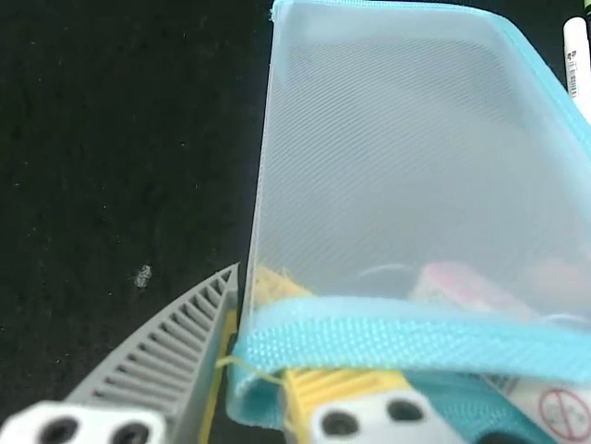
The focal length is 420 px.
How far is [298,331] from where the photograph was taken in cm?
9.8

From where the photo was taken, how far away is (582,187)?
0.21 meters

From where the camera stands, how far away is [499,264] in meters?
0.19

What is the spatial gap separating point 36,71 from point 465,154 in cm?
24.4

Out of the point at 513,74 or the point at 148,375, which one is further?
the point at 513,74

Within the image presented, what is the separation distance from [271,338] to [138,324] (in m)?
0.15

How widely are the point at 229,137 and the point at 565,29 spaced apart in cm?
21.1

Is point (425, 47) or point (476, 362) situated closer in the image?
point (476, 362)

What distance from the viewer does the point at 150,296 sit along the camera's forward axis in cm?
23.1

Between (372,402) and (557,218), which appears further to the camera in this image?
(557,218)

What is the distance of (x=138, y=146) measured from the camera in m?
0.24

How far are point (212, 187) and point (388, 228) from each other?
0.10 metres

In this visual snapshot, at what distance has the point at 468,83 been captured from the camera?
234 millimetres

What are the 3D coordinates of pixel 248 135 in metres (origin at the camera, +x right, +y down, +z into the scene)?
(-0.020, -0.046, 0.240)

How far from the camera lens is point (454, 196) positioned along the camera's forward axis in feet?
0.69

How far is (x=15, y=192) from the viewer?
23.5 cm

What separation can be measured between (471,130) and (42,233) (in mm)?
240

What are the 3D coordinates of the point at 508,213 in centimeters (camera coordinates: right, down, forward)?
(11.0, -0.1, 20.8)

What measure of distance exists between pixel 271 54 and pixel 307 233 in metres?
0.11

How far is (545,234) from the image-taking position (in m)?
0.20

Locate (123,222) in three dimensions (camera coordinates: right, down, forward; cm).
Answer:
(-8.9, 0.3, 23.4)
